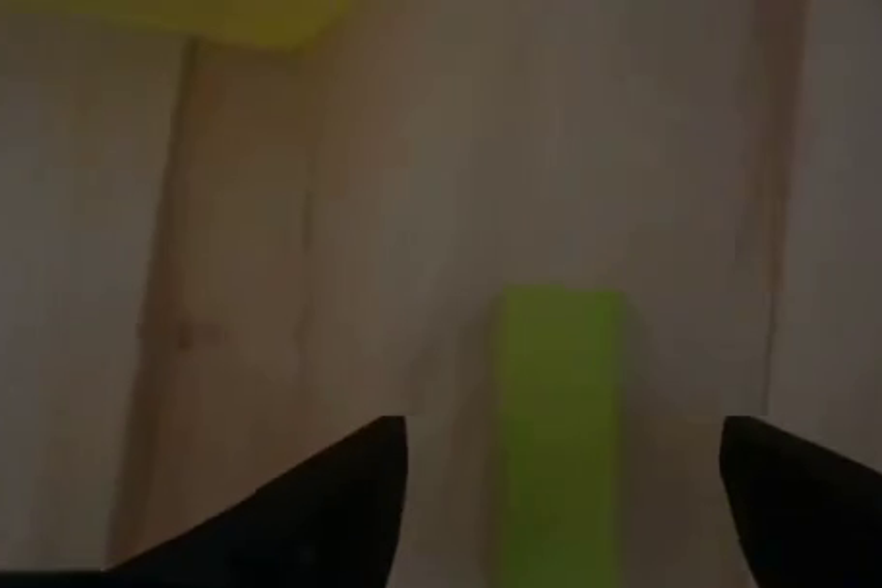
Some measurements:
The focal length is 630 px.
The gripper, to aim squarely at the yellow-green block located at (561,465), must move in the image down.
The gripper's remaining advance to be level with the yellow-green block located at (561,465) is 0.018 m.
